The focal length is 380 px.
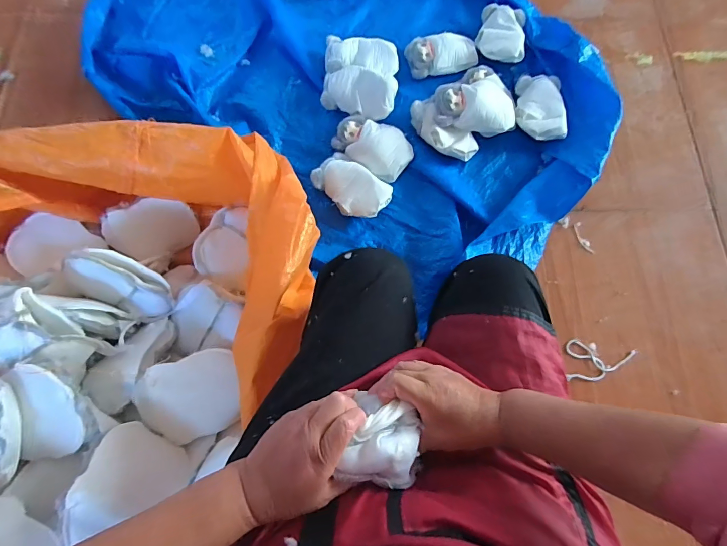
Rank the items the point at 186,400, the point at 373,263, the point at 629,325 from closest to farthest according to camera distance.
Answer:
the point at 373,263 < the point at 186,400 < the point at 629,325

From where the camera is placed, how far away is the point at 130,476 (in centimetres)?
53.4

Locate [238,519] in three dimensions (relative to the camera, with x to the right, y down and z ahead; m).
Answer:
(-0.107, 0.211, 0.320)

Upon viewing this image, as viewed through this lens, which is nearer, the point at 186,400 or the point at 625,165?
the point at 186,400

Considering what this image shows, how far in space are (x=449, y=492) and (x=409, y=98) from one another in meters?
0.895

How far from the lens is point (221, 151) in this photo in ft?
2.222

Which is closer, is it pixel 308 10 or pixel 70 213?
pixel 70 213

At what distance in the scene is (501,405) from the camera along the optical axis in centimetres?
37.2

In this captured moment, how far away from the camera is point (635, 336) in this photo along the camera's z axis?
80.7 cm

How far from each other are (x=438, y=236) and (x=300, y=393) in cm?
52.9

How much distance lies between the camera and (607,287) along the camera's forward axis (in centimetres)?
84.1

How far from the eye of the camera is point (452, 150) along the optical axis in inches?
34.61

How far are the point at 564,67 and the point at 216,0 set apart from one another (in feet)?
3.094

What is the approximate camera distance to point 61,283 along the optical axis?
26.71 inches

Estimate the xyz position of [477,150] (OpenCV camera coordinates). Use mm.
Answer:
(274, -294, 911)

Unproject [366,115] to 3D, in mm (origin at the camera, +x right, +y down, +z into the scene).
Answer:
(9, -385, 934)

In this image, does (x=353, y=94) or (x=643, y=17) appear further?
(x=643, y=17)

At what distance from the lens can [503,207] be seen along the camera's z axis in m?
0.872

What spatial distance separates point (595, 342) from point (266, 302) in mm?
697

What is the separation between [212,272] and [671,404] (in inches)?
38.11

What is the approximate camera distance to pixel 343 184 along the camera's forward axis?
2.806 ft

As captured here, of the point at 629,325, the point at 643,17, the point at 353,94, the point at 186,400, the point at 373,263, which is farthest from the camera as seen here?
the point at 643,17

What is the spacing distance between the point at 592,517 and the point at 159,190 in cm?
80.3
